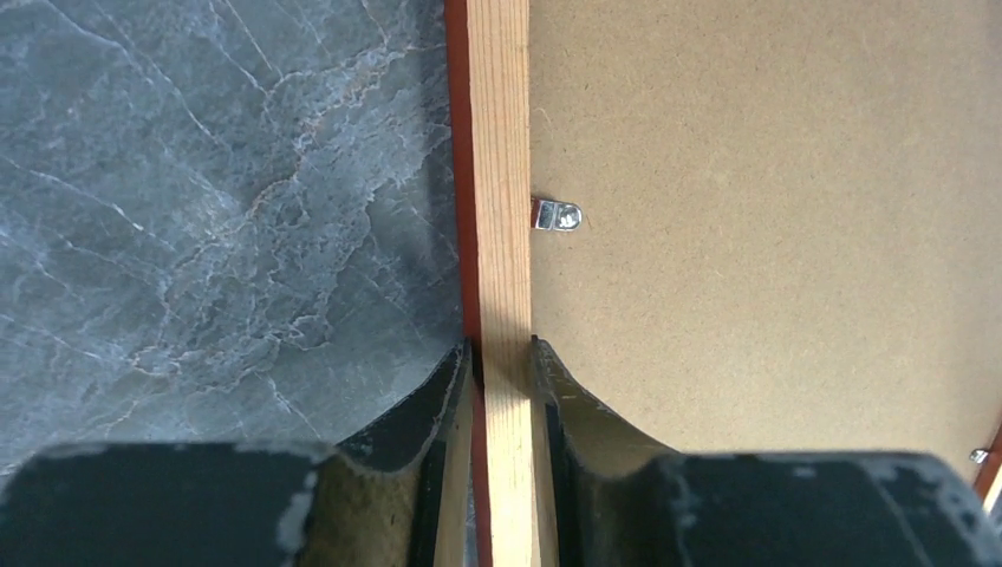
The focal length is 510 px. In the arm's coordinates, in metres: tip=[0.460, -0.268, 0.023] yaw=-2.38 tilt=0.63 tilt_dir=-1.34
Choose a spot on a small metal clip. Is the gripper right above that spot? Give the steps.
Small metal clip: pixel (557, 215)
Going straight down, the gripper lands at: (502, 348)
Error right in the image ≈ 0.018 m
Error up in the image ≈ 0.038 m
Image right, in the arm's axes = (cos(yaw), sin(yaw)) = (cos(-2.38), sin(-2.38)) = (-0.724, -0.690)
Image up, in the arm's axes = (-sin(yaw), cos(yaw)) = (0.690, -0.724)
Move = error right × image right + error up × image up = 0.018 × (-0.724, -0.690) + 0.038 × (0.690, -0.724) = (0.013, -0.040) m
New position = tip + move = (0.460, -0.268) + (0.013, -0.040) = (0.473, -0.308) m
Distance to move = √(0.013² + (-0.040)²) = 0.042 m
Lined up (within 0.02 m)? 0.042 ≥ 0.02, so no
